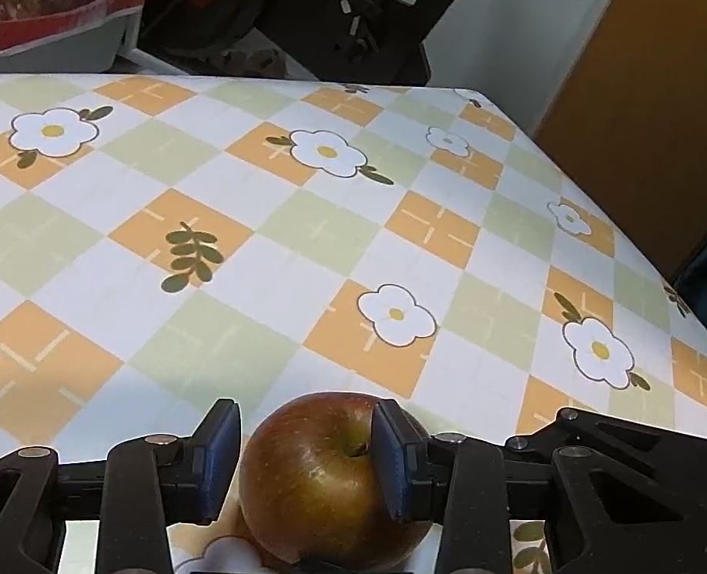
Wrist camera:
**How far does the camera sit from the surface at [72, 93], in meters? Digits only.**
0.341

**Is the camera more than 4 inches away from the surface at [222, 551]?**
Yes

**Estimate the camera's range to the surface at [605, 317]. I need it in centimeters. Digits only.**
36.4

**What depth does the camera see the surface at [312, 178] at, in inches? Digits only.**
14.1

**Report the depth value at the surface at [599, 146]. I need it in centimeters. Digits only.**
76.5

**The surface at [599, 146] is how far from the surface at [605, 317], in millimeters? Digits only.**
494

